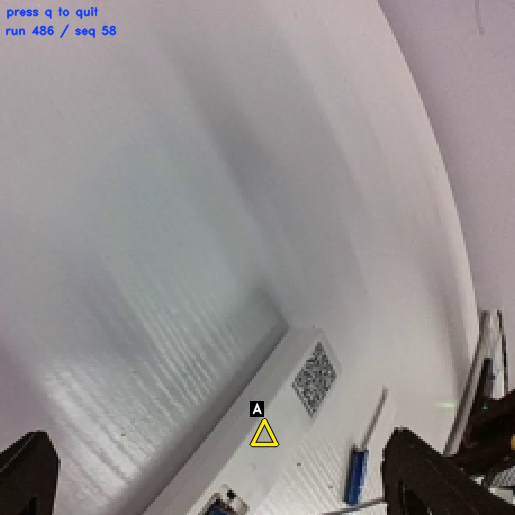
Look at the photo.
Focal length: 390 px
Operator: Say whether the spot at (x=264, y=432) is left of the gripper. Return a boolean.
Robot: False
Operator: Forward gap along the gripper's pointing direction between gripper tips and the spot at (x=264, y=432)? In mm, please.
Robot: About 44mm
